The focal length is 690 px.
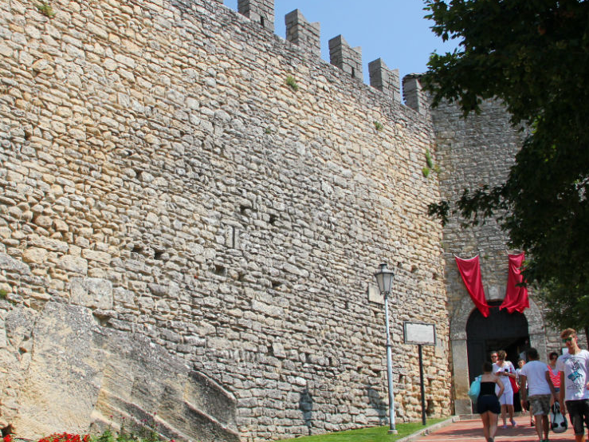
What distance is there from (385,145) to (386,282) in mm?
5801

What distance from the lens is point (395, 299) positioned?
17.0 m

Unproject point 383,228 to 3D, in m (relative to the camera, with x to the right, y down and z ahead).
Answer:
(2.14, 0.18, 17.12)

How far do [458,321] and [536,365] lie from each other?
8829 mm

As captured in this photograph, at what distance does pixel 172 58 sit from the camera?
41.6ft

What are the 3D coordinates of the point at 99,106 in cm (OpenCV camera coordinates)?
(-320, -188, 1107)

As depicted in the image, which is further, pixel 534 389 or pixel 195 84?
pixel 195 84

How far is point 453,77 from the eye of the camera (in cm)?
643

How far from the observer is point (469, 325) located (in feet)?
61.7

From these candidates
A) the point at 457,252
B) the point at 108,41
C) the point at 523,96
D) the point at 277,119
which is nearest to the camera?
the point at 523,96

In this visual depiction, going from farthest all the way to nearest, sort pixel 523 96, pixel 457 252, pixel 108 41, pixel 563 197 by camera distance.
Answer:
pixel 457 252 > pixel 108 41 > pixel 563 197 > pixel 523 96

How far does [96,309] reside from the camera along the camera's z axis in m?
10.0

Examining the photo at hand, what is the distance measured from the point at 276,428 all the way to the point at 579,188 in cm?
664

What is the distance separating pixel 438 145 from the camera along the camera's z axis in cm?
2031

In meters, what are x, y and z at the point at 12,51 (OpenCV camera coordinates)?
(-4.27, -2.57, 10.10)

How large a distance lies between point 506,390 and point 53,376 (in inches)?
307

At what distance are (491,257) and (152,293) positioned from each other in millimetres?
11165

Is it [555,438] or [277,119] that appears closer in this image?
[555,438]

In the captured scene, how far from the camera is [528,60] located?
226 inches

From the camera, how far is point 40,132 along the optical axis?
1012 cm

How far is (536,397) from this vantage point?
9849mm

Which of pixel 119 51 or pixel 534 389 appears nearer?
pixel 534 389

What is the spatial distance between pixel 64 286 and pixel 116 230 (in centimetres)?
137
